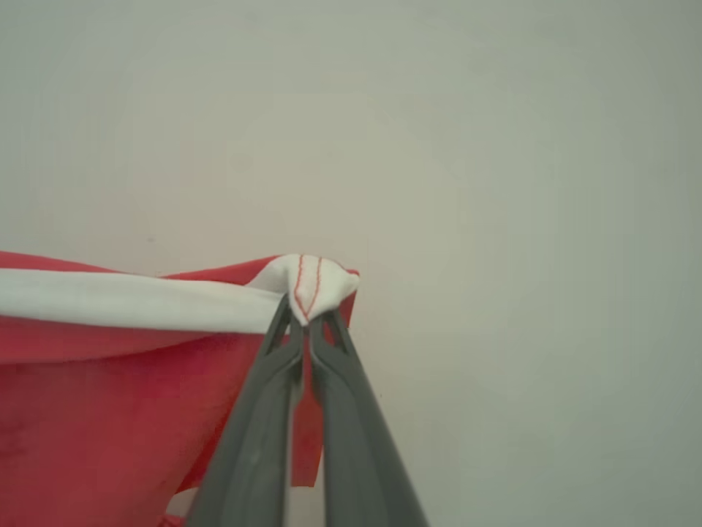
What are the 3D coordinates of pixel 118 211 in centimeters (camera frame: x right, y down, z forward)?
(-18.5, -4.2, 27.1)

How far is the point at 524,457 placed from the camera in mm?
282

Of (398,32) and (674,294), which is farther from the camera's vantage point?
(398,32)

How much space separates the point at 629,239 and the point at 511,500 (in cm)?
22.0

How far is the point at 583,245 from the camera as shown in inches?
10.08

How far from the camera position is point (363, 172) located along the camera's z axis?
0.859 ft

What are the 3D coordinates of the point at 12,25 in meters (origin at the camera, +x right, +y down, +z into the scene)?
(-0.314, -0.223, 0.306)

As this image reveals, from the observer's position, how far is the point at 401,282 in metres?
0.266

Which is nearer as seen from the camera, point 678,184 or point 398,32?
point 678,184

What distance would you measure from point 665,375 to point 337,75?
1.128 ft

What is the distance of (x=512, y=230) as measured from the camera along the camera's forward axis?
10.19 inches

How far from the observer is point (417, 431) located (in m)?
0.284

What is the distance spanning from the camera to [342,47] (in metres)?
0.316

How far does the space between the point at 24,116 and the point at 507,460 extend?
478 millimetres

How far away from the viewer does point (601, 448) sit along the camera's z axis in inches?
10.88

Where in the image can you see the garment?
[35,395]

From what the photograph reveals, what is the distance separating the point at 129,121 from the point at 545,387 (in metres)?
0.375
